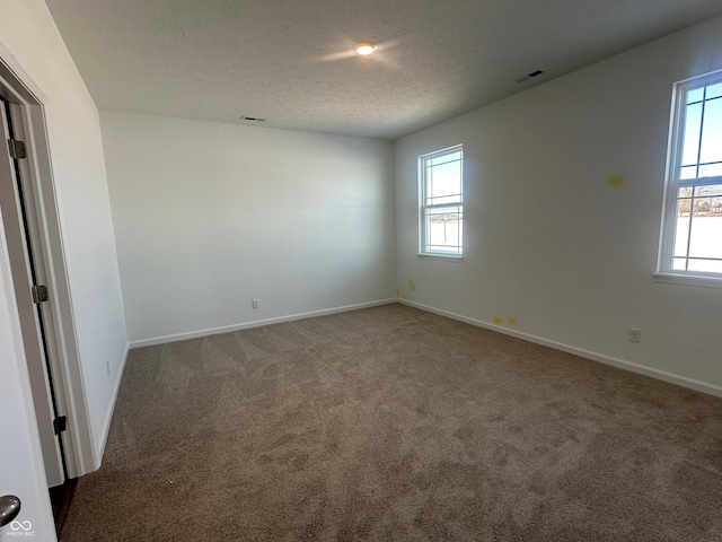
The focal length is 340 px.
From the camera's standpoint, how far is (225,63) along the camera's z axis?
268 cm

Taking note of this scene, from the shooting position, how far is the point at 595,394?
261 cm

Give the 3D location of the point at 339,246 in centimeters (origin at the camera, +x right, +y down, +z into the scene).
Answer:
(-33, -36, 516)

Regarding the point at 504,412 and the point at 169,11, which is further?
the point at 504,412

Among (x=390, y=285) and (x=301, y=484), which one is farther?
(x=390, y=285)

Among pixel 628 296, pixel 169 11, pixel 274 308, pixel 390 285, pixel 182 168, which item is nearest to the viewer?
pixel 169 11

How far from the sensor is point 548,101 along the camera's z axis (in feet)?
10.9

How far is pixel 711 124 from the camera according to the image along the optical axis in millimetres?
2490

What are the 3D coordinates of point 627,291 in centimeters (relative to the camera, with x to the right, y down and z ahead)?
(228, 18, 294)

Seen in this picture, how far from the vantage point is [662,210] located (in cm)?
270

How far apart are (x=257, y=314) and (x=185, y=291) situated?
0.93 meters

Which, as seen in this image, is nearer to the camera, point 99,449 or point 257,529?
point 257,529

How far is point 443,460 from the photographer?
1948 mm

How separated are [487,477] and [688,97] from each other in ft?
10.1

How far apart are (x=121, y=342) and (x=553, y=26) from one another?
15.0 ft

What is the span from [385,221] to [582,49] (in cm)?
330

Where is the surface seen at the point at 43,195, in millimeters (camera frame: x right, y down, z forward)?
(-1614, -381, 1749)

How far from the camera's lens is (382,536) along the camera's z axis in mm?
1487

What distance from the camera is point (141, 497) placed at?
176 cm

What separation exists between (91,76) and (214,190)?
1.58 m

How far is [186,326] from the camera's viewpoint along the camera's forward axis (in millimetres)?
4199

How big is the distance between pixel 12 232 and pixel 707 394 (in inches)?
176

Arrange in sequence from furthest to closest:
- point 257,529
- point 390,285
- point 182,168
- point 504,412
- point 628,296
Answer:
point 390,285, point 182,168, point 628,296, point 504,412, point 257,529
